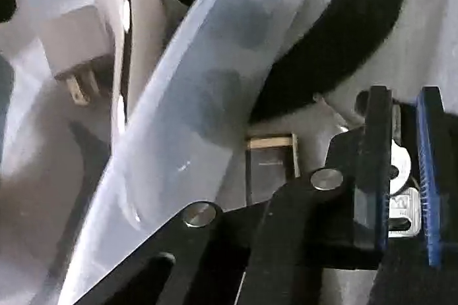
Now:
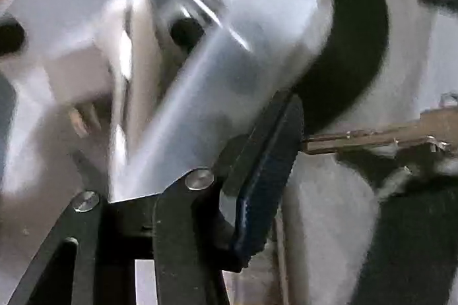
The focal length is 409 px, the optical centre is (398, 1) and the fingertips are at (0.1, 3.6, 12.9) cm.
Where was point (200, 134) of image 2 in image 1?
[207, 91]
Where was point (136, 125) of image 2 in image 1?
[135, 88]
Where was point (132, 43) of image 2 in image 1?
[133, 3]
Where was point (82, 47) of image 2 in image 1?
[80, 12]
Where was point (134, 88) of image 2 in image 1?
[135, 51]
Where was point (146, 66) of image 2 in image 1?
[148, 27]
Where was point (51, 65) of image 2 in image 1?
[47, 35]
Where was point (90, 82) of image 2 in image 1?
[89, 49]
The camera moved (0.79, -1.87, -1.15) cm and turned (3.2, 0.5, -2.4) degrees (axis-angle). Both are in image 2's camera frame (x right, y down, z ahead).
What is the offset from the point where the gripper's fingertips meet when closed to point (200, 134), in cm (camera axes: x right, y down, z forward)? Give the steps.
Same point in image 1: (207, 91)
Lens distortion: too large to triangulate
Depth by eye ≈ 14.5 cm
Right of the camera ≈ -8.0 cm
Down from the camera ≈ 5.3 cm
Offset = (right, down, depth) - fingertips = (-8.0, 5.3, 14.5) - (0.1, 3.6, 12.9) = (-8.1, 1.7, 1.6) cm
Would the fingertips close on that exact spot? no
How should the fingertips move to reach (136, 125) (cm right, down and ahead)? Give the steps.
Same point in image 1: (135, 88)
Lens distortion: too large to triangulate
Depth by eye ≈ 15.8 cm
Right of the camera ≈ -12.4 cm
Down from the camera ≈ 5.9 cm
Offset = (right, down, depth) - fingertips = (-12.4, 5.9, 15.8) - (0.1, 3.6, 12.9) = (-12.5, 2.3, 2.9) cm
Would the fingertips close on that exact spot? no
